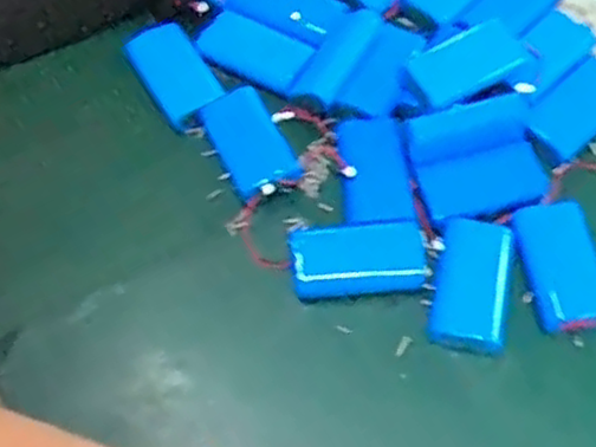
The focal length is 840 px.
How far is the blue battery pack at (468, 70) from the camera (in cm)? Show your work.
Edge pixels: (414, 89), (519, 40)
Physical size ≈ 6.8 cm
Size in the image = √((519 - 414)² + (89 - 40)²) = 116 px
Depth = focal length · physical size / size in the image = 840 · 6.8 / 116 = 49.2 cm
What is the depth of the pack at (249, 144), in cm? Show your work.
Edge pixels: (225, 93), (275, 188)
Physical size ≈ 6.1 cm
Size in the image = √((275 - 225)² + (188 - 93)²) = 107 px
Depth = focal length · physical size / size in the image = 840 · 6.1 / 107 = 47.9 cm
